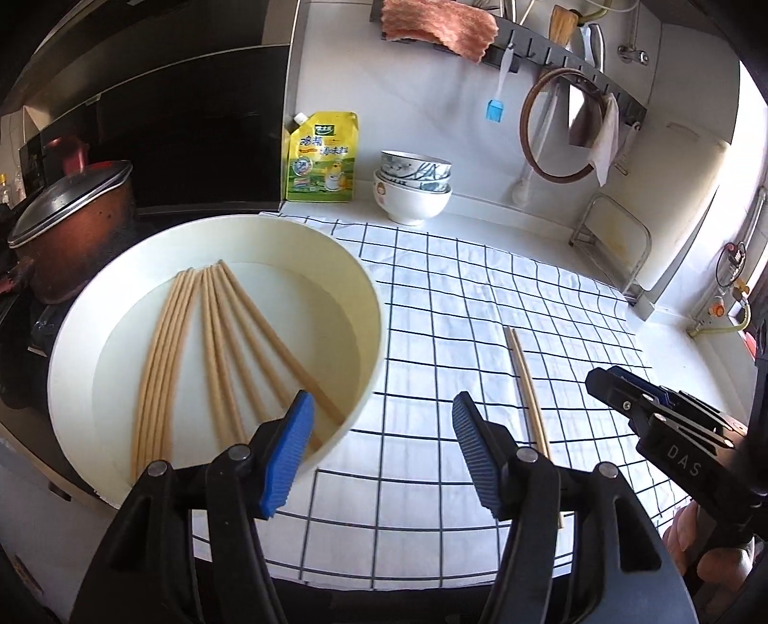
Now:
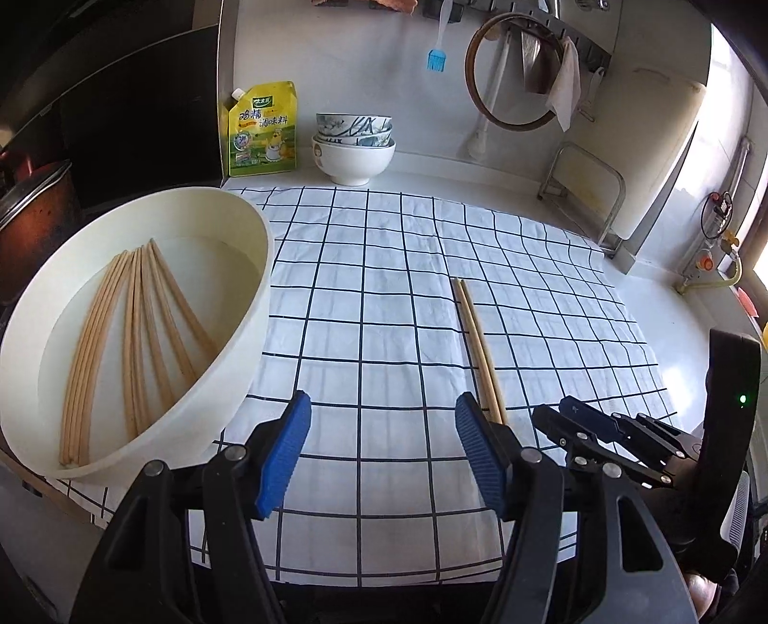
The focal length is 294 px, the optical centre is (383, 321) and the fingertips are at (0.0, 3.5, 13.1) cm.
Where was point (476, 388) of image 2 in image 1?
[526, 425]
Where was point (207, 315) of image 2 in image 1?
[299, 348]
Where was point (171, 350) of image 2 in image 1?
[264, 378]
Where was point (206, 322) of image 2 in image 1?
[300, 356]
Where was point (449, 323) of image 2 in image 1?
[505, 368]
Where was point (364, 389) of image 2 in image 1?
[442, 424]
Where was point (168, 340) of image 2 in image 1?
[259, 366]
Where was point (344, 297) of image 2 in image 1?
[418, 340]
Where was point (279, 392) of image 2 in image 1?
[370, 426]
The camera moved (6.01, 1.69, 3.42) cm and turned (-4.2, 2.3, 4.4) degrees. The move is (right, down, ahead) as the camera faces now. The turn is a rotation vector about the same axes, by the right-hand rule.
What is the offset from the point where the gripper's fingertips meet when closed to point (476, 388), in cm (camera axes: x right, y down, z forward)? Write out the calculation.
Same point in image 1: (526, 425)
Lens distortion: too large to triangulate
Depth ≈ 22.4 cm
Right of the camera ≈ 7.5 cm
Down from the camera ≈ 5.4 cm
From the fingertips = (right, down, depth) - fingertips = (7.5, 5.4, 22.4) - (0.0, 3.5, 13.1) = (7.5, 1.9, 9.3) cm
Would the fingertips close on that exact spot? no
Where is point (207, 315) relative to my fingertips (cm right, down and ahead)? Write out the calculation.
Same point in image 1: (299, 348)
Lens distortion: too large to triangulate
Depth ≈ 20.2 cm
Right of the camera ≈ -13.8 cm
Down from the camera ≈ -0.5 cm
From the fingertips = (right, down, depth) - fingertips = (-13.8, -0.5, 20.2) - (0.0, 3.5, 13.1) = (-13.8, -4.0, 7.1) cm
Would the fingertips close on that exact spot? no
